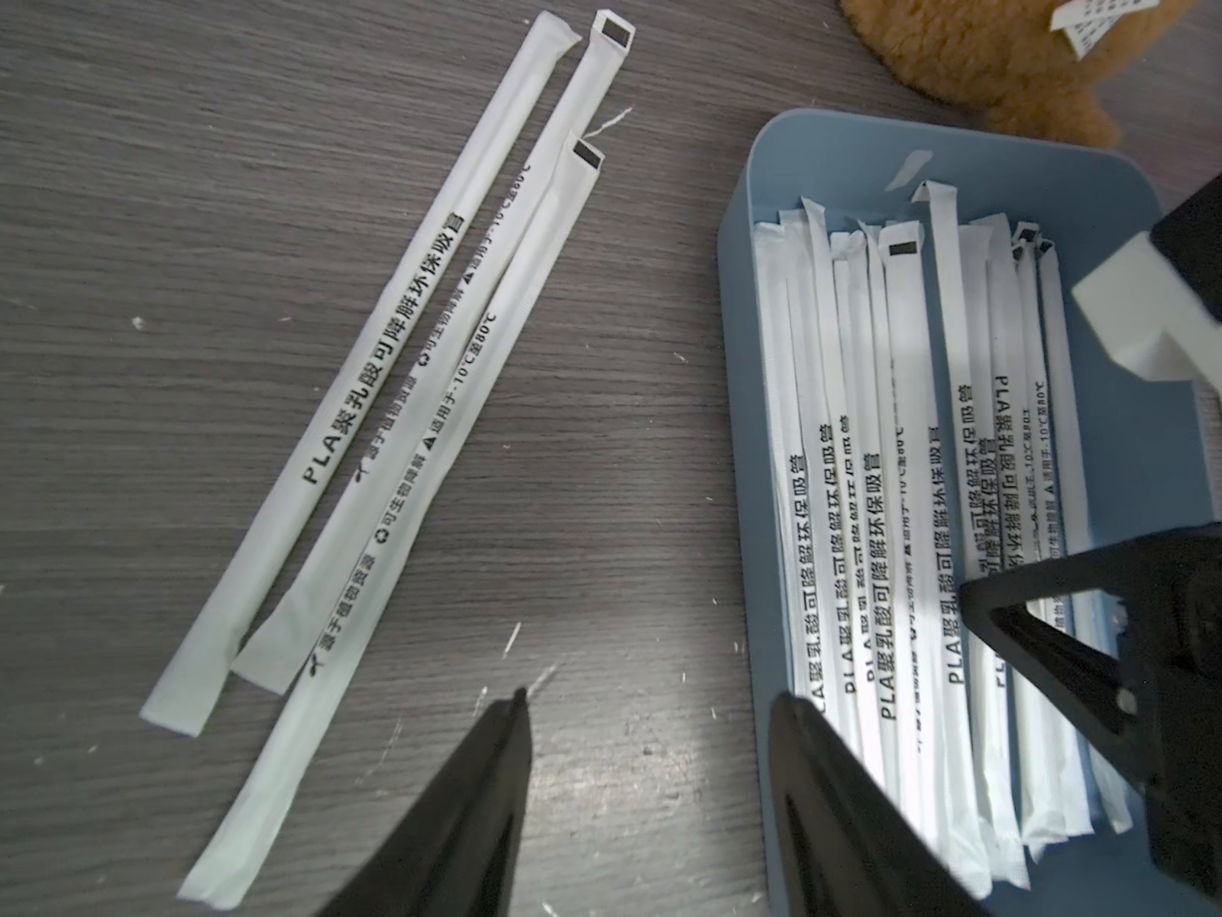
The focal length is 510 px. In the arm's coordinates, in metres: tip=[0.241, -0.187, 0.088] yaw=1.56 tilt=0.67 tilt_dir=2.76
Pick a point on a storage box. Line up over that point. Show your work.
Storage box: at (828, 157)
Going straight down, the gripper lands at: (574, 645)
Error right in the picture: about 0.083 m
Error up in the picture: about 0.156 m
Picture right, in the arm's axes = (cos(yaw), sin(yaw)) = (cos(1.56), sin(1.56)) = (0.011, 1.000)
Picture up, in the arm's axes = (-sin(yaw), cos(yaw)) = (-1.000, 0.011)
Move = error right * picture right + error up * picture up = 0.083 * (0.011, 1.000) + 0.156 * (-1.000, 0.011) = (-0.155, 0.085) m
New position = tip + move = (0.241, -0.187) + (-0.155, 0.085) = (0.086, -0.102) m
Distance to move = sqrt((-0.155)^2 + 0.085^2) = 0.177 m
Lined up before moving (within 0.02 m)? 0.177 >= 0.02, so no
